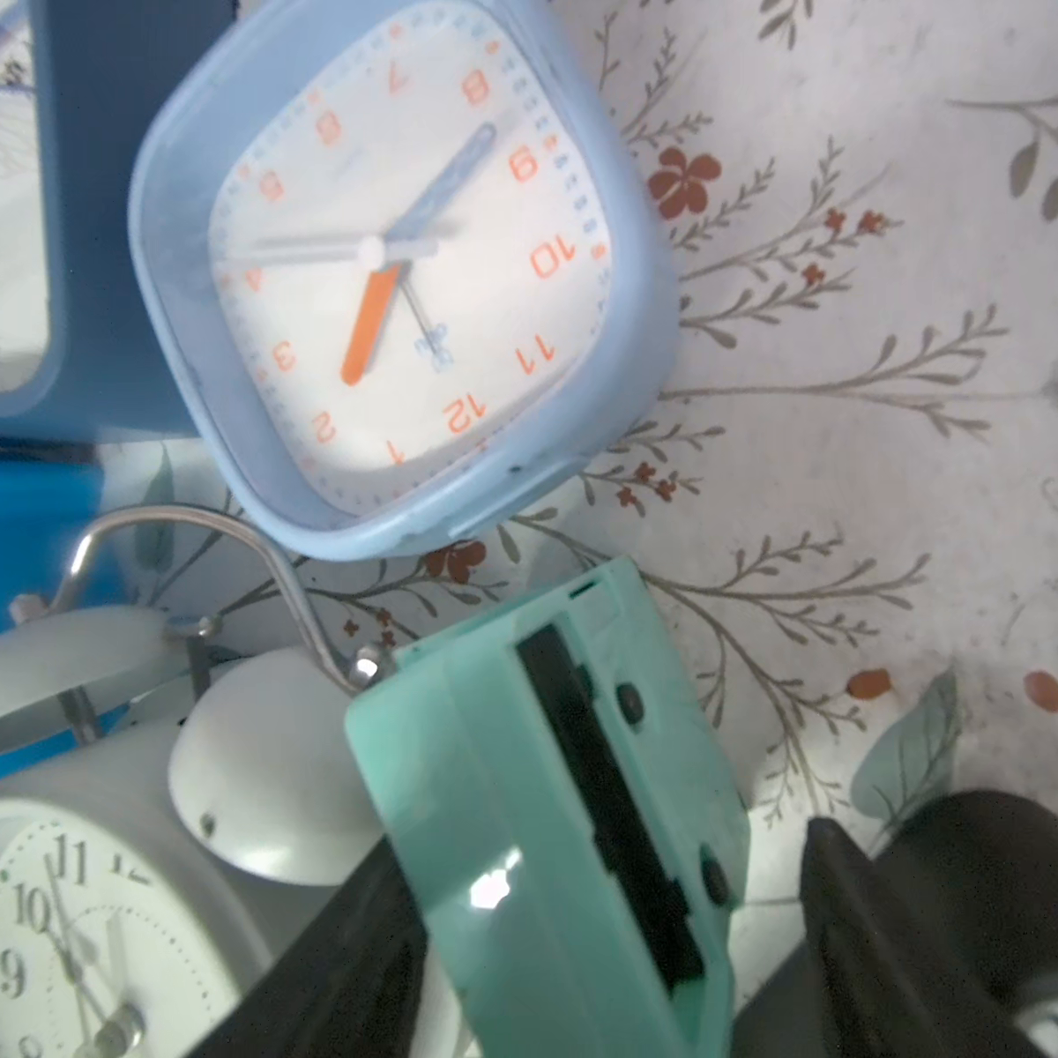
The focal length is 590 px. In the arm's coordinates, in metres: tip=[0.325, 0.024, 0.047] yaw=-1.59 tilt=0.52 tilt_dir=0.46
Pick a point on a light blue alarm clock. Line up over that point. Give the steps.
Light blue alarm clock: pixel (398, 244)
Spot straight below the gripper: (620, 856)
Error right in the picture ≈ -0.045 m
Error up in the picture ≈ 0.097 m
Picture right, in the arm's axes = (cos(yaw), sin(yaw)) = (cos(-1.59), sin(-1.59)) = (-0.019, -1.000)
Picture up, in the arm's axes = (-sin(yaw), cos(yaw)) = (1.000, -0.019)
Move = error right * picture right + error up * picture up = -0.045 * (-0.019, -1.000) + 0.097 * (1.000, -0.019) = (0.098, 0.043) m
Target = tip + move = (0.325, 0.024) + (0.098, 0.043) = (0.423, 0.067) m
Distance to move = sqrt(0.098^2 + 0.043^2) = 0.107 m
Lined up already (within 0.02 m)? 0.107 >= 0.02, so no
